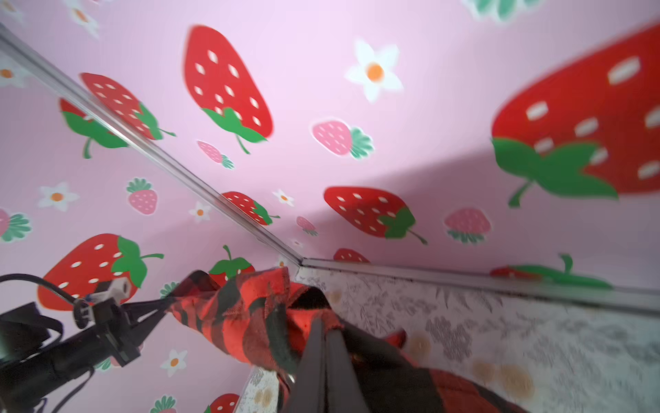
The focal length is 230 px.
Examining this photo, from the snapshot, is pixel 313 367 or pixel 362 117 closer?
pixel 313 367

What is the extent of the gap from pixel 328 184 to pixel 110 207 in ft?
1.90

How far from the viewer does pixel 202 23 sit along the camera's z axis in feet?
0.98

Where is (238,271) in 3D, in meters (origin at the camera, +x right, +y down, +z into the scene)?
(-0.296, 0.222, 0.786)

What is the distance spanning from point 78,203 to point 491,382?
0.91 meters

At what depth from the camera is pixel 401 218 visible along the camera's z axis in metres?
0.44

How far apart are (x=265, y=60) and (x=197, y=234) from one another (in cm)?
58.8

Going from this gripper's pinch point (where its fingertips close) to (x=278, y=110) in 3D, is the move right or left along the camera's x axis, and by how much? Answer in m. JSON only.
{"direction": "left", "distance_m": 0.074}

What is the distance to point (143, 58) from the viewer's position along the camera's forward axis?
39.6 cm

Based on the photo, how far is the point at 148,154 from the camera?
2.122ft

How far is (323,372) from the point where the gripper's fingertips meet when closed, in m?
0.03

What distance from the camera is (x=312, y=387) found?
61mm

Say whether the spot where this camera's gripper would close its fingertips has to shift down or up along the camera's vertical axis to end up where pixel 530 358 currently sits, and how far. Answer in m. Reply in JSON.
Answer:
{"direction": "down", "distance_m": 0.163}

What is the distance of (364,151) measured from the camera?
0.35 m

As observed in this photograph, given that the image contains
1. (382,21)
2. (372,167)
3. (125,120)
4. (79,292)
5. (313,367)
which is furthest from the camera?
(125,120)

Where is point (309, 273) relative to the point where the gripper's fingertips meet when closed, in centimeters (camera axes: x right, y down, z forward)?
(-5.5, 18.1, 70.6)

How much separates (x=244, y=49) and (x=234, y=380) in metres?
0.85

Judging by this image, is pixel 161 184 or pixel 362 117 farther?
pixel 161 184

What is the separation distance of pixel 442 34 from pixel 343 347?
24.3cm

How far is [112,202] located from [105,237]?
0.272ft

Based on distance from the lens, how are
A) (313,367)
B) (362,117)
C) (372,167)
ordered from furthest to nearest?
(372,167) > (362,117) > (313,367)

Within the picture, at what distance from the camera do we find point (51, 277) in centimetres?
51.9

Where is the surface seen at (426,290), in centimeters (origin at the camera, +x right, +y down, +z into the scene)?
(21.5, 17.9, 49.3)

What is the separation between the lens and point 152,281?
0.64 metres

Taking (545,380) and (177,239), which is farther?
(177,239)

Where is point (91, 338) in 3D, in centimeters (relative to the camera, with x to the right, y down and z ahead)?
(-33.8, 18.5, 33.3)

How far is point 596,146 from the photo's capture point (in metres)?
0.21
